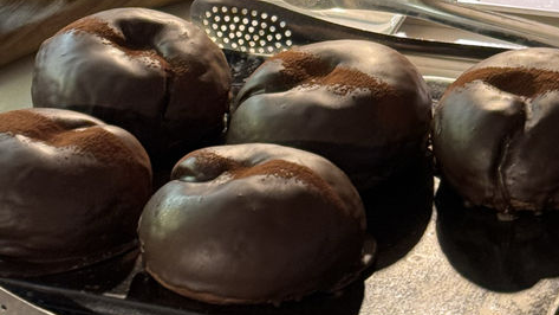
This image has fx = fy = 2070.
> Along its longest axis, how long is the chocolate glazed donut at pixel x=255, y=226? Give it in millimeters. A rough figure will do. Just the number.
88
